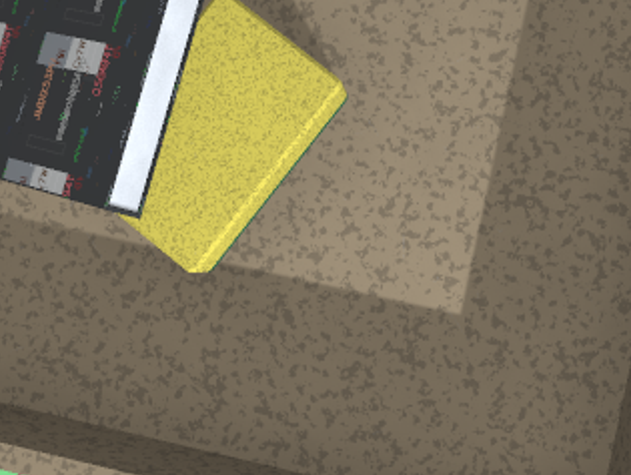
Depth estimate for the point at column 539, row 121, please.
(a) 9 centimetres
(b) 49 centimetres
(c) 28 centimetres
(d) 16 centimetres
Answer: b
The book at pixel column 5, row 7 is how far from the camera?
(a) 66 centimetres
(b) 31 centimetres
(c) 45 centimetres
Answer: c
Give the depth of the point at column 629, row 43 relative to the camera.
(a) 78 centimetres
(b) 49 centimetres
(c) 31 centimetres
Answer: b
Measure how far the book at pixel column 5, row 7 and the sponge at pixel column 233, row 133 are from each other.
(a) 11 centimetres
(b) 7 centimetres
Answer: a
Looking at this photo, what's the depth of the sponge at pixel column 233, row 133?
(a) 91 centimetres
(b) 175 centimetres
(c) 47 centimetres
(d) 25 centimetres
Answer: c
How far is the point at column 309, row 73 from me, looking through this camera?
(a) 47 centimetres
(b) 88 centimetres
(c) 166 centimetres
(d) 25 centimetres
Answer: a
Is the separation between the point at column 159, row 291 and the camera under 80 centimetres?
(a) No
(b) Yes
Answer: b
